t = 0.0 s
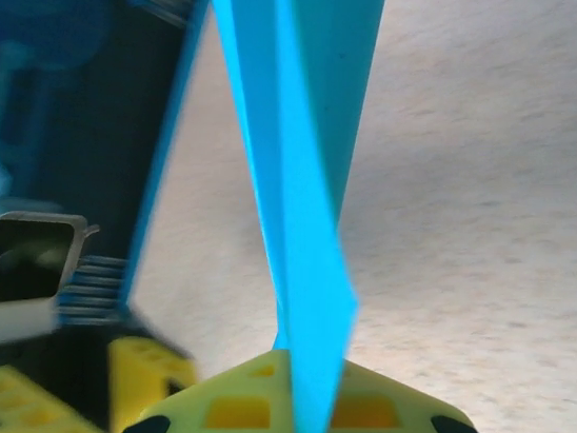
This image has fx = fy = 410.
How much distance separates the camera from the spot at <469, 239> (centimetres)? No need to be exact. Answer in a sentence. It's 26 centimeters away.
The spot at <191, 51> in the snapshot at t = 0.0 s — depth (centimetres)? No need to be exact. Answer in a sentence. That's 66 centimeters.
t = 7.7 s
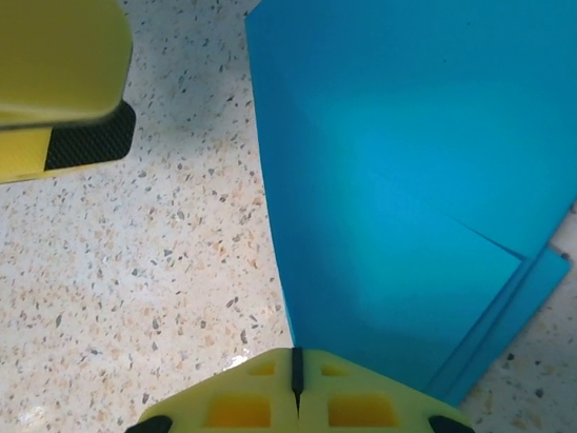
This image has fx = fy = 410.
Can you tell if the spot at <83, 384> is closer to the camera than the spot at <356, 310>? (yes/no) no
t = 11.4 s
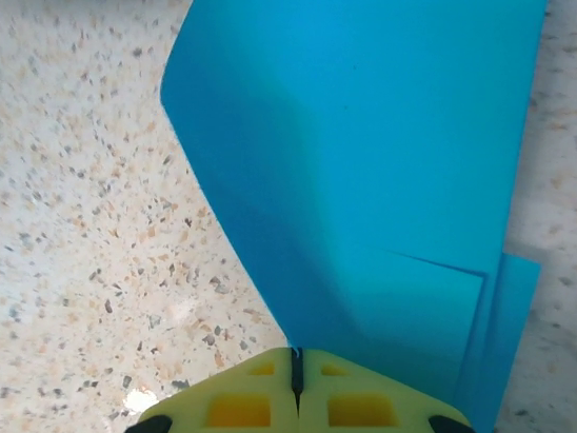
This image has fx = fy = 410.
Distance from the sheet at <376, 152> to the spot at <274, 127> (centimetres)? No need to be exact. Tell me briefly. Around 3 centimeters.
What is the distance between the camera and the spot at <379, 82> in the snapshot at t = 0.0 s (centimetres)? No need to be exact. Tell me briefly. About 34 centimeters from the camera.
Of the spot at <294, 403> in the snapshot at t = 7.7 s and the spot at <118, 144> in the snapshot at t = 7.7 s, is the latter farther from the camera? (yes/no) yes
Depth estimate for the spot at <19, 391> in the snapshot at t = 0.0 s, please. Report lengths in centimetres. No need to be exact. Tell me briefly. Close to 15 centimeters.
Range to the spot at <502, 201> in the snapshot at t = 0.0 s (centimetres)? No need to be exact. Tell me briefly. About 25 centimeters.
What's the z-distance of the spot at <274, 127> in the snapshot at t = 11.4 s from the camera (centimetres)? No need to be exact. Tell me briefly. Around 12 centimeters.
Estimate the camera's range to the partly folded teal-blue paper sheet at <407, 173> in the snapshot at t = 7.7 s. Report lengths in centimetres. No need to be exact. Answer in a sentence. The camera is 11 centimeters from the partly folded teal-blue paper sheet at <407, 173> in the snapshot at t = 7.7 s.
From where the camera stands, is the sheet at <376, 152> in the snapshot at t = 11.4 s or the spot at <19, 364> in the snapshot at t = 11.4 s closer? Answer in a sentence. That's the sheet at <376, 152> in the snapshot at t = 11.4 s.
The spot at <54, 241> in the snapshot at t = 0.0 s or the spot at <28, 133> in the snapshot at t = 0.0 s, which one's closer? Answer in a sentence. The spot at <54, 241> in the snapshot at t = 0.0 s is closest.
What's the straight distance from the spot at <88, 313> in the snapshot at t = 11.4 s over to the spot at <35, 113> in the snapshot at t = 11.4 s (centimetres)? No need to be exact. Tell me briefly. About 8 centimeters, straight-line.
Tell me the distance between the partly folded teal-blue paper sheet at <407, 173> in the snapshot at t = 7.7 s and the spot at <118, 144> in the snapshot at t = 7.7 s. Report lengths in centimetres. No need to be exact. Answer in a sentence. It comes to 8 centimeters.
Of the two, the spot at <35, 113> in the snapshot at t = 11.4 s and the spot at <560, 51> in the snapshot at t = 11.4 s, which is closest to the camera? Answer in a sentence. The spot at <560, 51> in the snapshot at t = 11.4 s is closer.
